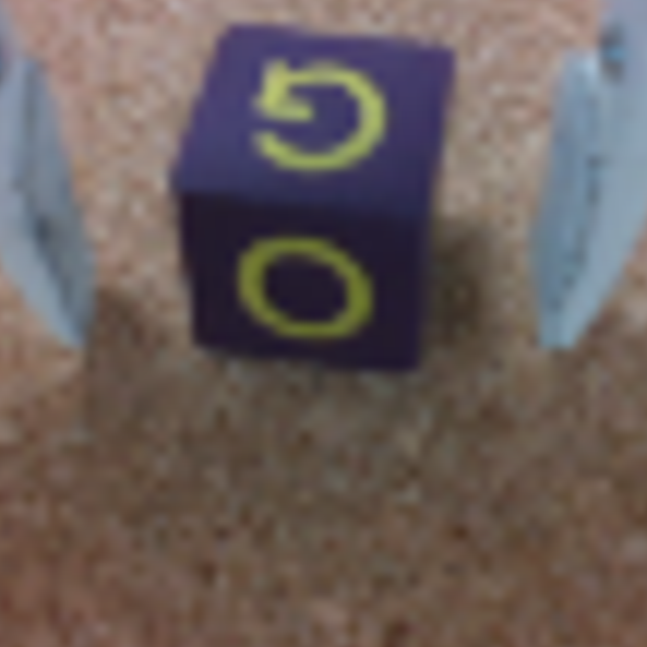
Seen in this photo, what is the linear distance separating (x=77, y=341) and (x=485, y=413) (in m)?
0.062

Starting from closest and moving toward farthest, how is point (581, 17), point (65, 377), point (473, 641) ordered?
point (473, 641), point (65, 377), point (581, 17)

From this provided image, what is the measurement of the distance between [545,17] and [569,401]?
88 mm

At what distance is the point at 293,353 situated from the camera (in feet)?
0.612

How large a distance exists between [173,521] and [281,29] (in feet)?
0.236

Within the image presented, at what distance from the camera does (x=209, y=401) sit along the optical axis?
0.186 meters

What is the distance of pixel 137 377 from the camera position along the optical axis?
18.8 centimetres

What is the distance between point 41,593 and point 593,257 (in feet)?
0.287

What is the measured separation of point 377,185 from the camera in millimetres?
164

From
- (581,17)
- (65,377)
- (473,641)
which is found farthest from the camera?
(581,17)

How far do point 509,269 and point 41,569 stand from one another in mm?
84

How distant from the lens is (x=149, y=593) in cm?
16.7

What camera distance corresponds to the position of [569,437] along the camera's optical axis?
0.181 m

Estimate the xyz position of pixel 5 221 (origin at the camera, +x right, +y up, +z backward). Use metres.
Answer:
(-0.042, 0.014, -0.169)

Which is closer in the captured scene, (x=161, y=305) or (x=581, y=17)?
(x=161, y=305)

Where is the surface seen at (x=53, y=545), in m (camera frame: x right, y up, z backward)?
(-0.036, -0.030, -0.172)

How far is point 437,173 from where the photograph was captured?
0.168 meters

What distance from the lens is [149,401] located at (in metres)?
0.186

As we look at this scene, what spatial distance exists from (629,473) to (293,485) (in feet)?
0.154

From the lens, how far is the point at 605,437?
0.181 metres

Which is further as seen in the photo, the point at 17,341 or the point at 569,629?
the point at 17,341

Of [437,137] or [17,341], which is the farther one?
[17,341]

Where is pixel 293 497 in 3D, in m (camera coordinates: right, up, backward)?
(-0.004, -0.024, -0.176)
